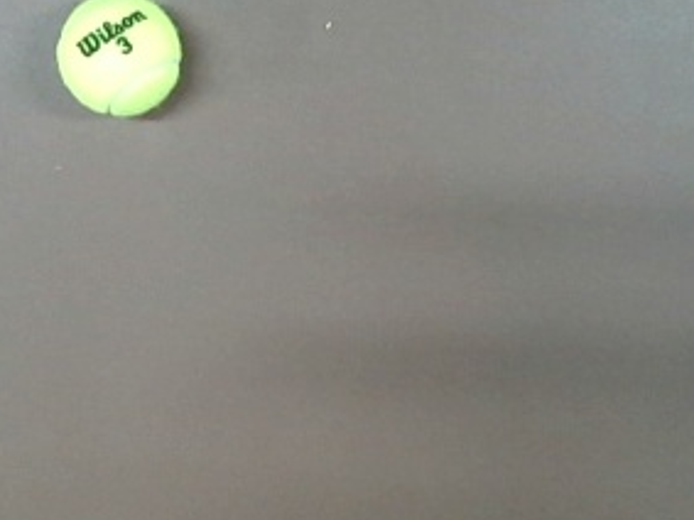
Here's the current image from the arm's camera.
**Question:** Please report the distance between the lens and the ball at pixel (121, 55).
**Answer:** 50.0 cm

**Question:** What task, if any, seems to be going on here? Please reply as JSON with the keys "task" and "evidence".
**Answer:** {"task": "unclear, possibly getting ready to pick up the tennis ball", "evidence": "a tennis ball rests alone on a plain grey surface and no action is visible"}

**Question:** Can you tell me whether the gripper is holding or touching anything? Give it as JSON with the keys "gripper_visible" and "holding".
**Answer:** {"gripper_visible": false, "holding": null}

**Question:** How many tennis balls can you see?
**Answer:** Just one

